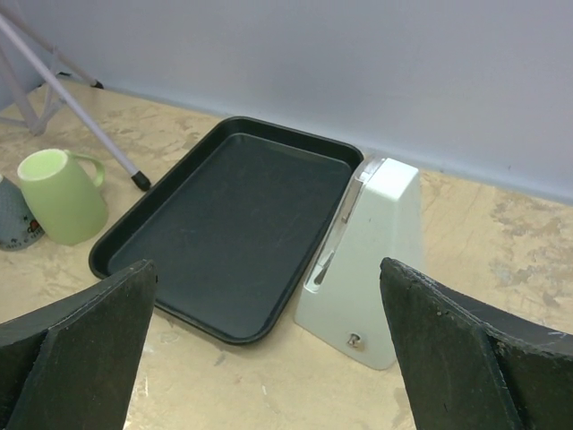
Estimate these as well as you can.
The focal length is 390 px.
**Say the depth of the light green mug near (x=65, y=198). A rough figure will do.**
0.45 m or so.

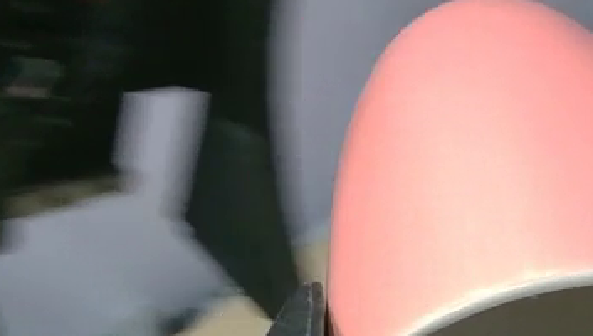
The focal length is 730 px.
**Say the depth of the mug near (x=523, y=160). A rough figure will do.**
0.11 m or so.

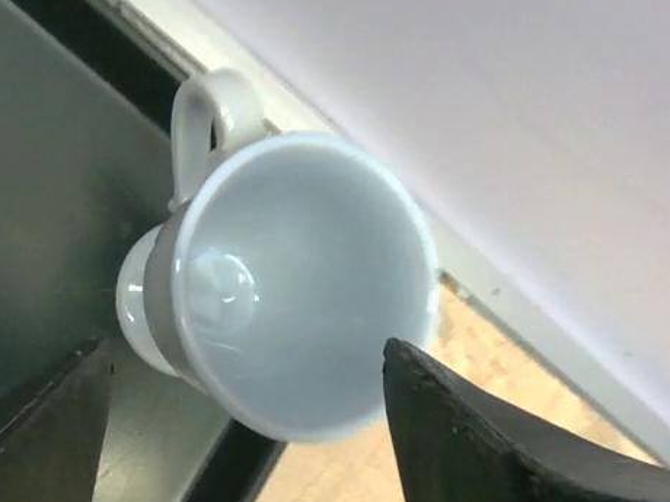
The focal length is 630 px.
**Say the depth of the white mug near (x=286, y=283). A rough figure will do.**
0.22 m or so.

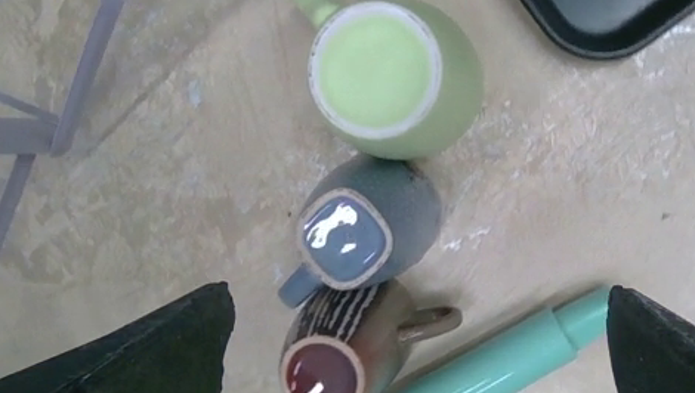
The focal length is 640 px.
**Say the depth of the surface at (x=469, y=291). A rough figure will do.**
0.37 m or so.

